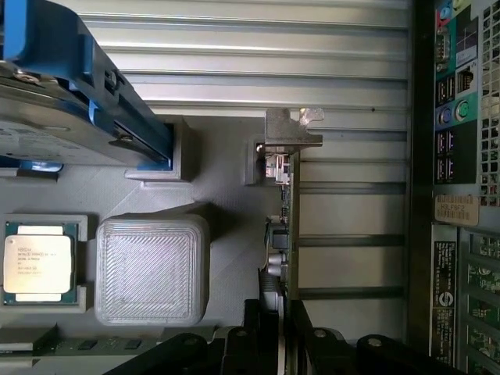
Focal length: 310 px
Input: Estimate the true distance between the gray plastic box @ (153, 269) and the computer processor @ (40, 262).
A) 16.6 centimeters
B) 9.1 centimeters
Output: A) 16.6 centimeters
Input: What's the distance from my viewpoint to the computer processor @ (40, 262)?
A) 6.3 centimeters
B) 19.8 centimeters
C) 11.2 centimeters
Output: B) 19.8 centimeters
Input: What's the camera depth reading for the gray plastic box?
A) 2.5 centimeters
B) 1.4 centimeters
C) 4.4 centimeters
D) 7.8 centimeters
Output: D) 7.8 centimeters
